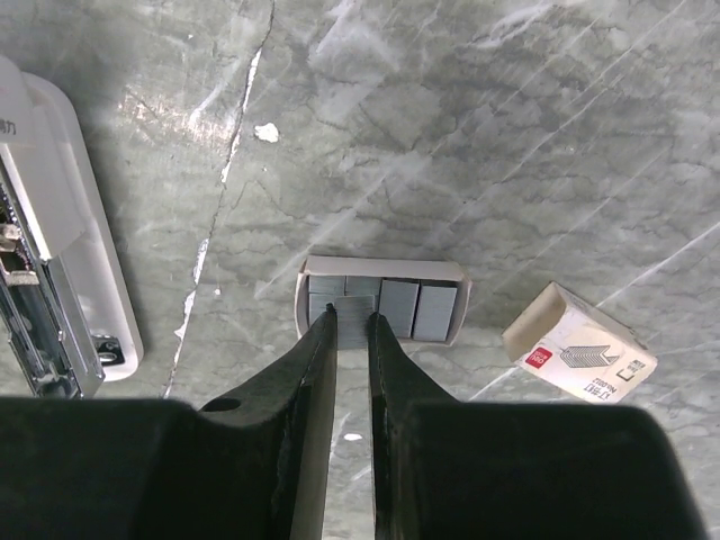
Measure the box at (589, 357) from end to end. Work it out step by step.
True size ≈ 5.7 cm
Opposite edges: (521, 314), (636, 386)
Apparent size = √((636 − 521)² + (386 − 314)²) = 136 px
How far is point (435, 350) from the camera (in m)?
0.18
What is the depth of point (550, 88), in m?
0.13
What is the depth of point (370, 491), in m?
0.23
